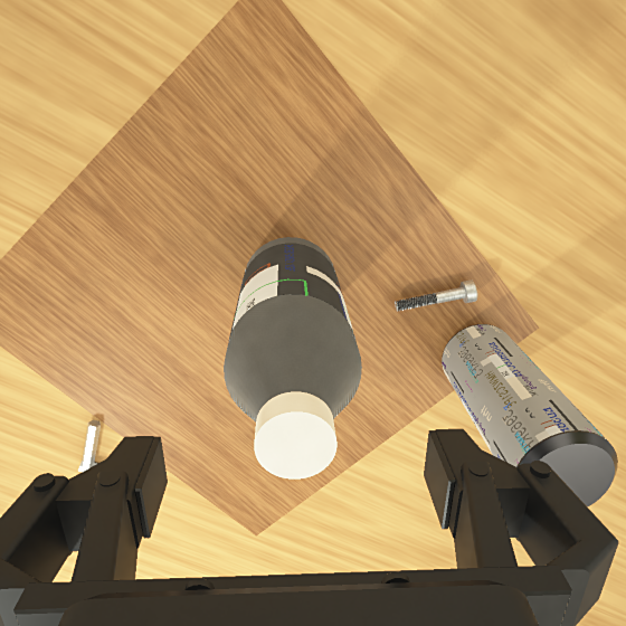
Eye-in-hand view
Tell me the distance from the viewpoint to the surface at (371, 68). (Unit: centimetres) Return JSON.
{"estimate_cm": 29.2}
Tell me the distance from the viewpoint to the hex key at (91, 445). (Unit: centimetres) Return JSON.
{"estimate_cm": 37.6}
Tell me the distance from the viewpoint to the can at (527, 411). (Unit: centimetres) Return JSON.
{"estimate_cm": 26.3}
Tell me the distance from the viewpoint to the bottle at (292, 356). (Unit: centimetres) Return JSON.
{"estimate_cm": 20.1}
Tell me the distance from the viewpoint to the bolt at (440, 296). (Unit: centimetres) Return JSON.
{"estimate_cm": 33.9}
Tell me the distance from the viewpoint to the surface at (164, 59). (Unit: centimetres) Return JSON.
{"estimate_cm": 28.5}
